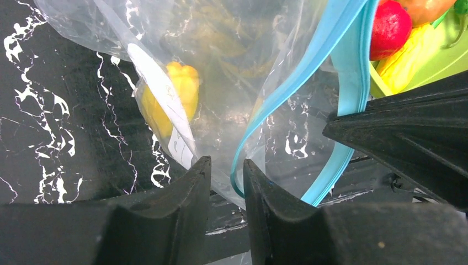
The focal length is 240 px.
Does the red fruit located at (392, 27) appear on the right-hand side relative to the gripper?
[A] No [B] Yes
B
Going 0.4 m along the direction the fingers point: short of the red fruit located at (392, 27) still?
[A] Yes [B] No
B
